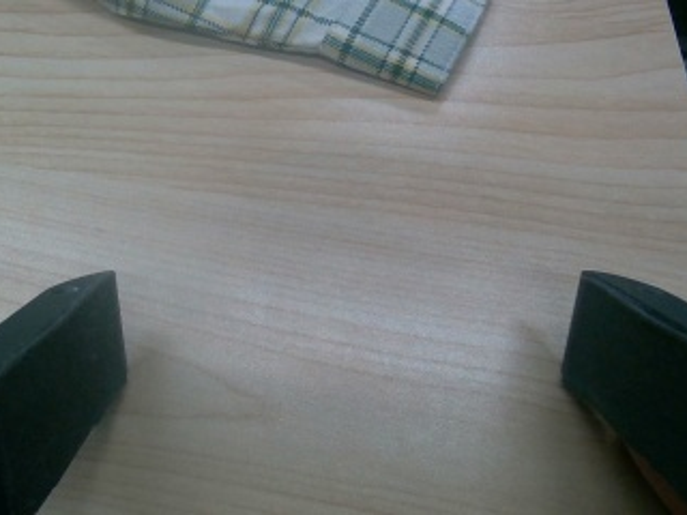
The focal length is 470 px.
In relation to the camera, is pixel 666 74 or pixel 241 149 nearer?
pixel 241 149

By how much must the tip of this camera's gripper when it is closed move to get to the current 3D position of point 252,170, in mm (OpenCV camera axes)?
(-23, -29, 7)

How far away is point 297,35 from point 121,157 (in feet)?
0.208

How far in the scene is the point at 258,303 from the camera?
4.06 inches

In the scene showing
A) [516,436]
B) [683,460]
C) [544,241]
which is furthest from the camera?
[544,241]

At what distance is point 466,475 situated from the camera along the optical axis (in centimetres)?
9.1

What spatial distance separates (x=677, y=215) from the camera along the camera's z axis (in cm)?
12.2

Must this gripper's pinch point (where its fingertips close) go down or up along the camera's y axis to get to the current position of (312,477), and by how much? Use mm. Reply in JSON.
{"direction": "down", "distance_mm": 35}

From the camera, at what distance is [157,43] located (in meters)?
0.139

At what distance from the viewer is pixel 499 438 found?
0.094 m

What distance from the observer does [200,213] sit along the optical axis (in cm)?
11.3

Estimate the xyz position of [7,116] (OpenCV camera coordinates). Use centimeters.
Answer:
(-9.4, -4.0, 12.2)

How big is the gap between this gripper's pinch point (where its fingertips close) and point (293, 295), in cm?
1.3

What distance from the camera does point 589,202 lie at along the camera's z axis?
122 mm

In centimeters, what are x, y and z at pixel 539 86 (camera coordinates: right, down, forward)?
(5.7, -5.0, 14.0)

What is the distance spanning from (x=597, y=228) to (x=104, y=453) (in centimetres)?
12.2

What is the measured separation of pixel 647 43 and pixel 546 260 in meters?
0.090

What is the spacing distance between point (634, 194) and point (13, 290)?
0.500 feet

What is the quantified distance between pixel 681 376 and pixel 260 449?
0.069 meters

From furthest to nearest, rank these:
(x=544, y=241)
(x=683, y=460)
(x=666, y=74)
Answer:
(x=666, y=74) > (x=544, y=241) > (x=683, y=460)

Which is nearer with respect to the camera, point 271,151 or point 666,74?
point 271,151

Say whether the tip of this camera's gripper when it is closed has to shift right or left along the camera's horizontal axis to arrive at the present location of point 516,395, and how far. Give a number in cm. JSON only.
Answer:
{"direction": "right", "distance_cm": 3.6}

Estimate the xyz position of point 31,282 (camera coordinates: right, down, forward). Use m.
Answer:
(-0.072, 0.006, 0.101)

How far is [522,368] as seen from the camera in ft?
0.332

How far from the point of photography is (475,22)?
0.142 metres

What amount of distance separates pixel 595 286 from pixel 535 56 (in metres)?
0.095

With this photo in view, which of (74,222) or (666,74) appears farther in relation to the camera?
(666,74)
